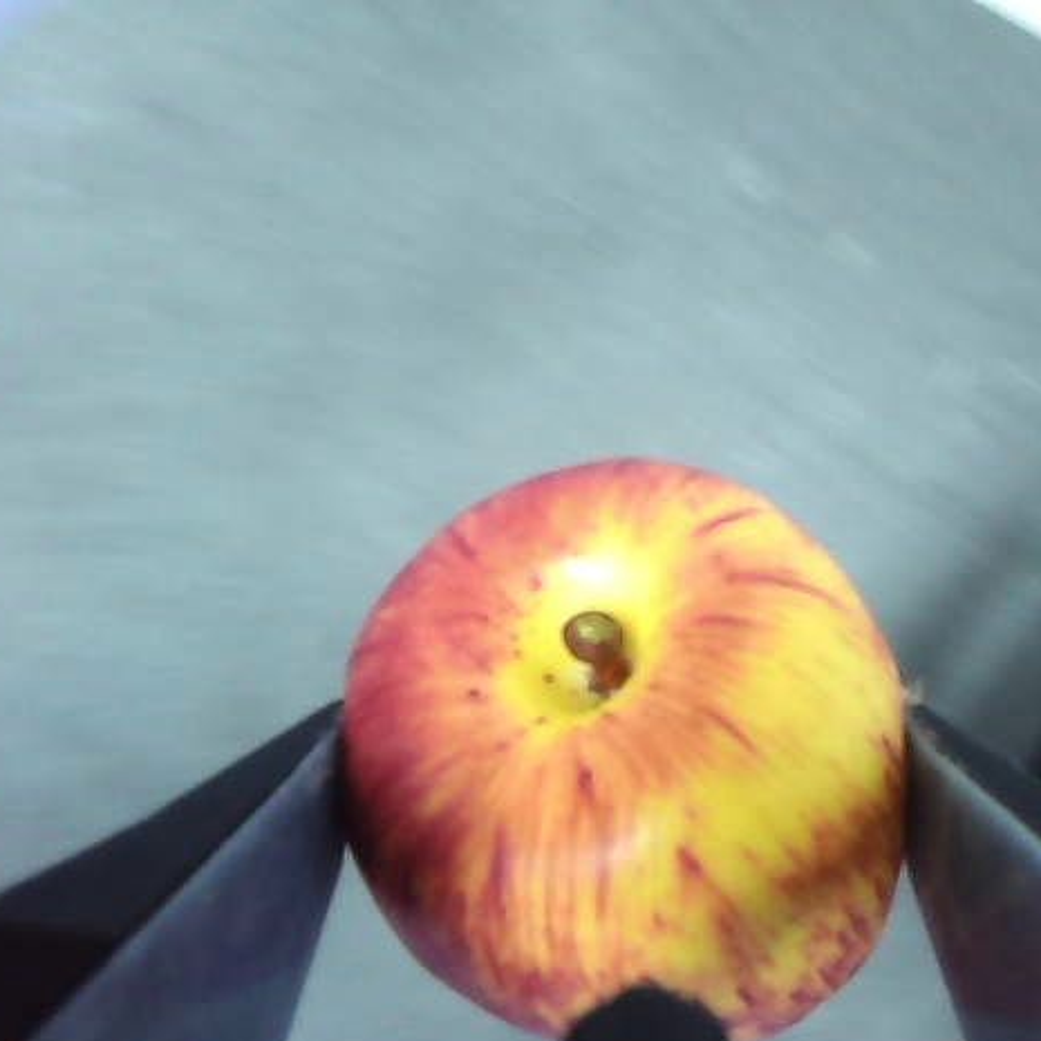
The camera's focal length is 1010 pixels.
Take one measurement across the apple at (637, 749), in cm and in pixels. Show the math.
True size ~ 6.4 cm
Edges: (342, 735), (903, 762)
Size in pixels = sqrt((903 - 342)**2 + (762 - 735)**2) = 562 px
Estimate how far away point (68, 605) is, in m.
0.403
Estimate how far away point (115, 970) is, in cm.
7.6
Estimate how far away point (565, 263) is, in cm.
48.1
